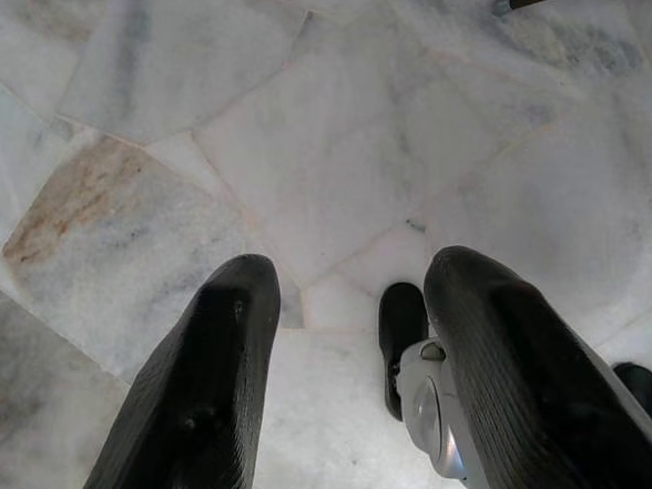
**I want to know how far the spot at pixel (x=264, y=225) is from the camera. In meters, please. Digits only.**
0.708

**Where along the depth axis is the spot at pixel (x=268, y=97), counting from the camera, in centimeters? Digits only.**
72.8

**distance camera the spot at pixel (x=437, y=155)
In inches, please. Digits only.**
27.5

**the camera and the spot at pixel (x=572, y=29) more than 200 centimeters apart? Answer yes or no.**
no

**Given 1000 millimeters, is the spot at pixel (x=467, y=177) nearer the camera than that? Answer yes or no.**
yes

